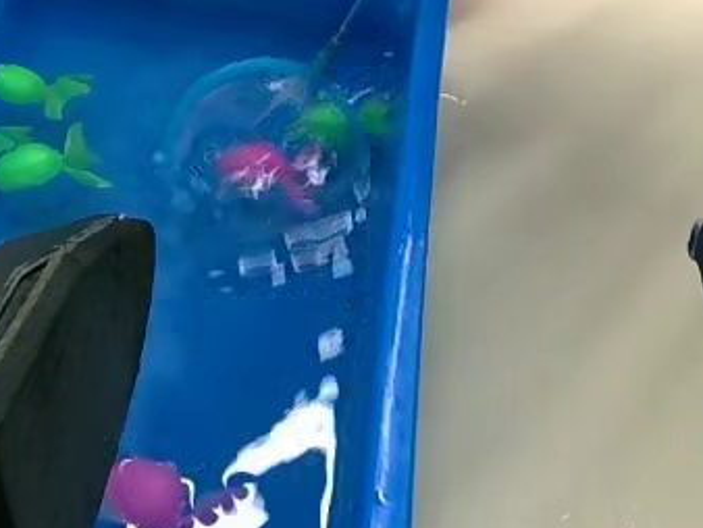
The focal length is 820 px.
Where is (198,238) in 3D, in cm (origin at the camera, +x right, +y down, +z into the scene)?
(-4.8, -0.9, 26.1)

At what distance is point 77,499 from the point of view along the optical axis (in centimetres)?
7.5

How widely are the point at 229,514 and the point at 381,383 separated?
58 millimetres

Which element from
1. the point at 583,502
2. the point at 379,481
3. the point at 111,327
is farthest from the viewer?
the point at 583,502

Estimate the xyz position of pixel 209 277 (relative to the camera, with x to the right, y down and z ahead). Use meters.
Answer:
(-0.044, 0.004, 0.255)

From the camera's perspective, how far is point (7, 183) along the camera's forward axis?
0.839 feet

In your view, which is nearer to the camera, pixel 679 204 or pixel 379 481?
pixel 379 481

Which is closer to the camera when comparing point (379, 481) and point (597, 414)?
point (379, 481)

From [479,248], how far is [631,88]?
139 mm

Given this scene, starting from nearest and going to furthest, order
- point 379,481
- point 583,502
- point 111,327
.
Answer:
point 111,327 < point 379,481 < point 583,502

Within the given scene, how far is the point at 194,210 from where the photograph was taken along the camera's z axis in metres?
0.27

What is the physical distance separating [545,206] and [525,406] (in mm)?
86

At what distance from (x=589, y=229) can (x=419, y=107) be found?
0.351 ft

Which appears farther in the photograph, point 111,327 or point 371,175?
point 371,175

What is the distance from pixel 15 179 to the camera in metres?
0.26

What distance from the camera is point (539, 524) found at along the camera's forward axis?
9.34 inches

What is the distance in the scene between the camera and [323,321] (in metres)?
0.25

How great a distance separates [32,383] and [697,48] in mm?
403

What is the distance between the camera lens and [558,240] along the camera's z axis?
11.76 inches

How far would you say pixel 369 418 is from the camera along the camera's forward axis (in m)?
0.18

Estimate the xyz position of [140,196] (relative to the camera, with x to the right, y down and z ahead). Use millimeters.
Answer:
(-68, -22, 266)

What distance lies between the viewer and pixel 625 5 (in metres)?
0.41

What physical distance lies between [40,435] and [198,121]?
0.757 ft
